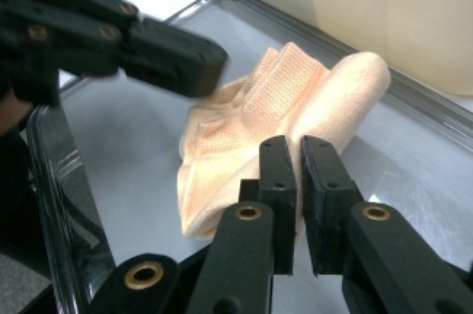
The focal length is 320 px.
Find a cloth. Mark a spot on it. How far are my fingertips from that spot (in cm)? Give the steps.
Where the fingertips would meet: pixel (292, 160), depth: about 11.2 cm
Cloth: pixel (294, 101), depth: about 13.3 cm
Forward = object depth - fingertip depth = 13.3 - 11.2 = 2.1 cm
Right of the fingertips: about 0.3 cm
Down from the fingertips: about -2.4 cm
Distance = sqrt(forward^2 + right^2 + down^2) = sqrt(2.1^2 + 0.3^2 + (-2.4)^2) = 3.2 cm
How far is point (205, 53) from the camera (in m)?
0.135
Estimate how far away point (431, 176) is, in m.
0.139
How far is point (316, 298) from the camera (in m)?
0.123
